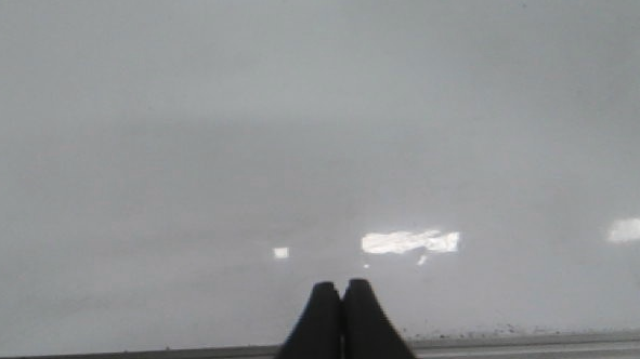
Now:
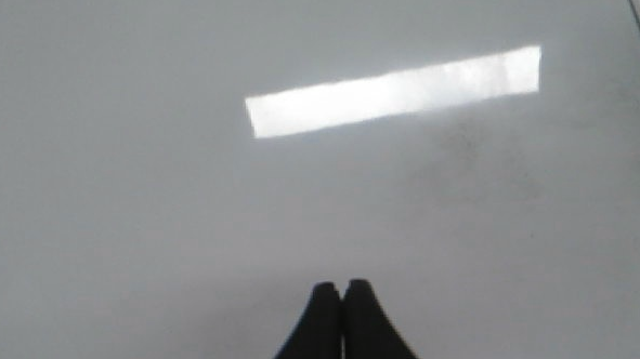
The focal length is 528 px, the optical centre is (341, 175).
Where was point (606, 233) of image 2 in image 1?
[603, 17]
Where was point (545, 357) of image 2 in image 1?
[510, 148]
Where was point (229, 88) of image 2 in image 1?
out of view
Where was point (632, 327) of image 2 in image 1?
[609, 123]
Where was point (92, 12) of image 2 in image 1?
out of view
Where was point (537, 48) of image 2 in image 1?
out of view
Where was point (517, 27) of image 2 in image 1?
out of view
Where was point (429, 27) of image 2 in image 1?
out of view
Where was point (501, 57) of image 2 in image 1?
out of view
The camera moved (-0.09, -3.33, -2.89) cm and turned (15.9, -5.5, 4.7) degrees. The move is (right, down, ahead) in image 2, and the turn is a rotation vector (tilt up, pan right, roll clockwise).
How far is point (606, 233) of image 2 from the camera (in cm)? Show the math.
Same point in image 1: (603, 17)
Lens distortion: small
With the camera's turn undone = (603, 17) rotated by (-15.9, 5.5, -4.7) degrees = (646, 141)
Shift in y = 141 - 233 = -92 px
Pixels from centre = 141 - 175 = -34 px
Depth = (focal length × move down - pixels from centre × move ahead) / shift = (528 × (-3.33) - (-34) × (-2.89)) / (-92) = (-1758.24 - 98.26) / (-92) = -1856.5 / (-92) = 20.2 cm
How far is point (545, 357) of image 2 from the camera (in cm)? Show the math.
Same point in image 1: (510, 148)
Lens distortion: small
With the camera's turn undone = (510, 148) rotated by (-15.9, 5.5, -4.7) degrees = (576, 281)
Shift in y = 281 - 357 = -76 px
Pixels from centre = 281 - 175 = 106 px
Depth = (focal length × move down - pixels from centre × move ahead) / shift = (528 × (-3.33) - 106 × (-2.89)) / (-76) = (-1758.24 - (-306.34)) / (-76) = -1451.9 / (-76) = 19.1 cm
